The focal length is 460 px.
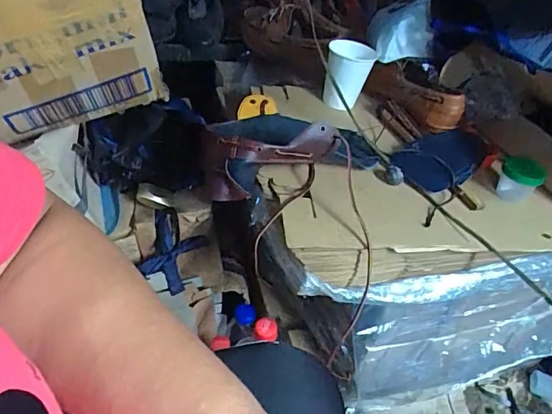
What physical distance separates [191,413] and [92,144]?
1.547ft

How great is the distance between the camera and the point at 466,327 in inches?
23.53

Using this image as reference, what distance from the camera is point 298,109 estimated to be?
712 mm

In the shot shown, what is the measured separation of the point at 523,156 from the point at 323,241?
31.7 centimetres

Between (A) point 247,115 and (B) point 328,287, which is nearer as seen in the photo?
(B) point 328,287

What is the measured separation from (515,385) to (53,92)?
3.116ft

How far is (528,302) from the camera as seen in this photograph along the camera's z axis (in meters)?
0.569

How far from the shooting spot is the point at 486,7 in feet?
2.216

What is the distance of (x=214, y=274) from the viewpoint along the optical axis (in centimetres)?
72.3

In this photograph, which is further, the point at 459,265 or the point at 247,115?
the point at 247,115

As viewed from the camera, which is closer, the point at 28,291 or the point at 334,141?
the point at 28,291

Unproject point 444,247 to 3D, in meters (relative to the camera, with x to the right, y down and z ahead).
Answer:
(0.191, 0.046, 0.527)

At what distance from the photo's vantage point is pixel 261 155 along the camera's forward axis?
0.528 metres

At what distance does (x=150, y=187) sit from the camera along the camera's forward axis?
64.4cm

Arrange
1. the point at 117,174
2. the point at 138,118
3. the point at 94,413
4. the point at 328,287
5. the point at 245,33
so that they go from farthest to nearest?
the point at 245,33 > the point at 117,174 > the point at 138,118 > the point at 328,287 > the point at 94,413

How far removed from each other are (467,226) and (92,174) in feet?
1.619

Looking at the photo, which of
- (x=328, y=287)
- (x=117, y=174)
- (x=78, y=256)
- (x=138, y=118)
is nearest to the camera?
(x=78, y=256)

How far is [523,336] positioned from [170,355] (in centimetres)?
57.4

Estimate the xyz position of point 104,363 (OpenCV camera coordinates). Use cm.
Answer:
(-8.8, 8.0, 23.8)

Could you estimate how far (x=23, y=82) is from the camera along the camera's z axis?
476 millimetres

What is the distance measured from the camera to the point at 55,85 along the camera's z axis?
495 millimetres

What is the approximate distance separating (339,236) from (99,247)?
0.292 metres

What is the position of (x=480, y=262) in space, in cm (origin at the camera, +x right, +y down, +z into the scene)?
(24.2, 6.6, 54.9)
